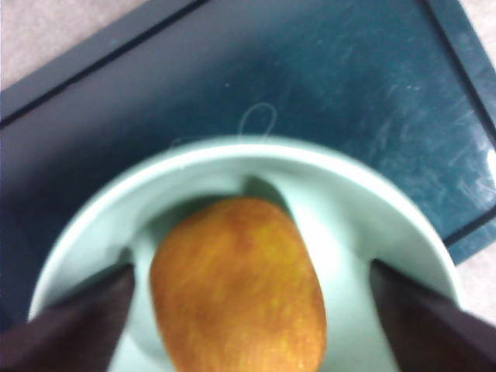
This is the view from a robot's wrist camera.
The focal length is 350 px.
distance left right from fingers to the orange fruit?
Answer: left: 0.6 cm
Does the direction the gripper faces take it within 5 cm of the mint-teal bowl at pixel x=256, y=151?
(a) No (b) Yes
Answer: b
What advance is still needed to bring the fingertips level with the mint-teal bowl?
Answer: 1.5 cm
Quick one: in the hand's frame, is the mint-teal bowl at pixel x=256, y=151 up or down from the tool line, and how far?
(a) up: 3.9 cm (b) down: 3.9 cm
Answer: a
